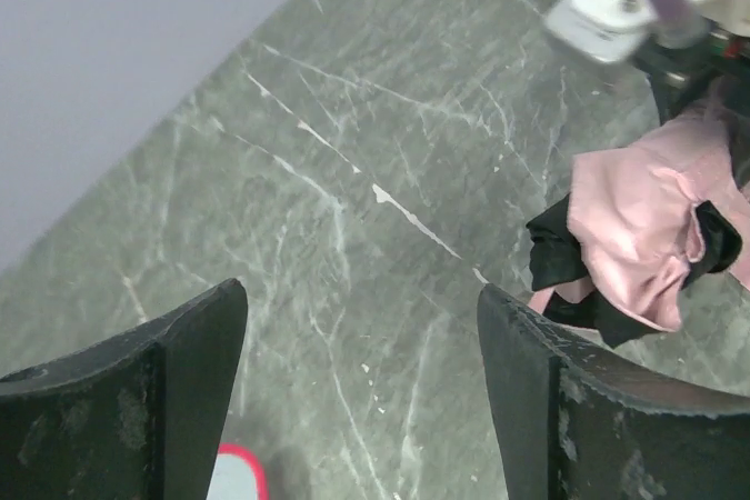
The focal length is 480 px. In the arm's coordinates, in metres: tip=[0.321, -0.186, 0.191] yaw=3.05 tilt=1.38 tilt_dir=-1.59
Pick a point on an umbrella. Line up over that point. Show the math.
Umbrella: at (645, 239)
Going straight down, the gripper lands at: (471, 390)
Error right in the image ≈ 0.103 m
Error up in the image ≈ 0.056 m
Image right, in the arm's axes = (cos(yaw), sin(yaw)) = (cos(3.05), sin(3.05)) = (-0.996, 0.091)
Image up, in the arm's axes = (-sin(yaw), cos(yaw)) = (-0.091, -0.996)
Move = error right × image right + error up × image up = 0.103 × (-0.996, 0.091) + 0.056 × (-0.091, -0.996) = (-0.108, -0.046) m
Target = tip + move = (0.321, -0.186) + (-0.108, -0.046) = (0.213, -0.232) m
Distance to move = √((-0.108)² + (-0.046)²) = 0.117 m
Lined up already (within 0.02 m)? 0.117 ≥ 0.02, so no
